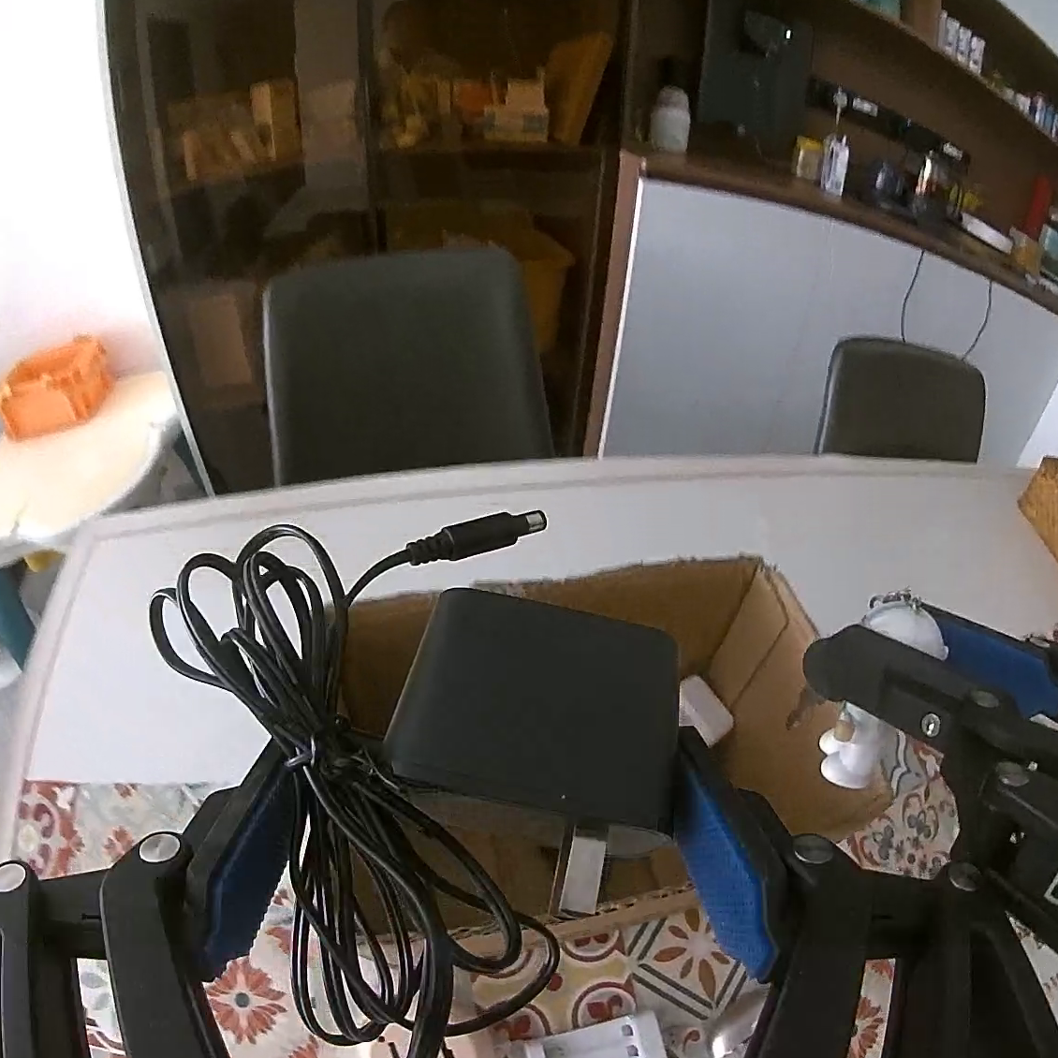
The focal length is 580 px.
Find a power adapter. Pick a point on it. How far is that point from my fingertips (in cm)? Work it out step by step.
Where the fingertips would meet: pixel (484, 735), depth ≈ 13.1 cm
Power adapter: pixel (539, 708), depth ≈ 9.3 cm
Ahead = object depth - fingertip depth = 9.3 - 13.1 = -3.8 cm
Right of the fingertips ≈ 0.9 cm
Down from the fingertips ≈ -1.5 cm
Distance = √(ahead² + right² + down²) = √((-3.8)² + 0.9² + (-1.5)²) = 4.2 cm
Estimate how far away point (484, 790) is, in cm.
8.5
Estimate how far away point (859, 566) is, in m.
0.485
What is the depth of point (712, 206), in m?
0.741
